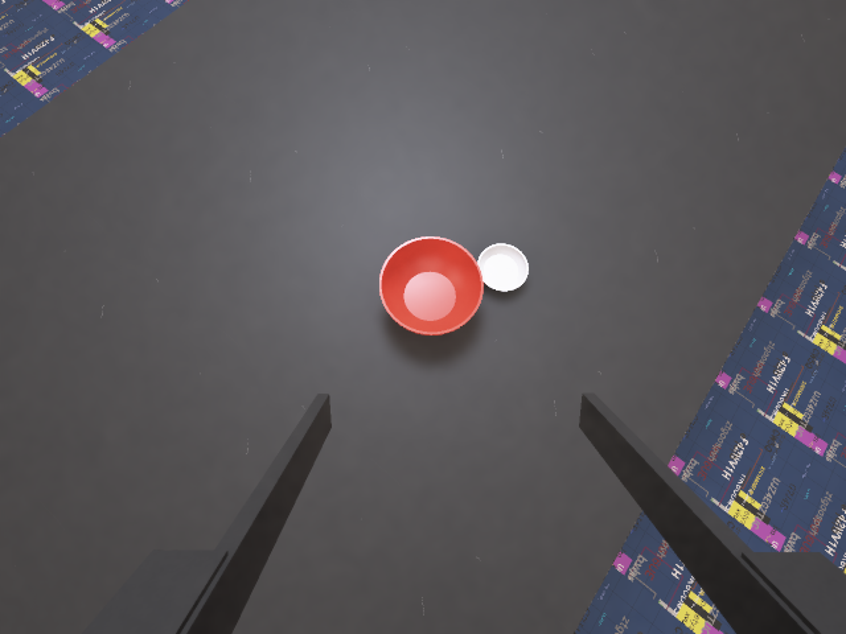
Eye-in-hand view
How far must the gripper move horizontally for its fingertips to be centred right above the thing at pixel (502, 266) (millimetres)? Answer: 221
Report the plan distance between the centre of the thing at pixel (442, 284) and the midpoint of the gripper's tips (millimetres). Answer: 159
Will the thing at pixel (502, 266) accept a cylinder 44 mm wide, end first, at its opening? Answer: yes
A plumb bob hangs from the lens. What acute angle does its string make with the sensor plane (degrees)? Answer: 74
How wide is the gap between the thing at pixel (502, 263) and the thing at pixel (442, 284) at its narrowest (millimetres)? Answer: 16
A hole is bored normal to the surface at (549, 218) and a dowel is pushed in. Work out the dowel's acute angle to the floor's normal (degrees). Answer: 0
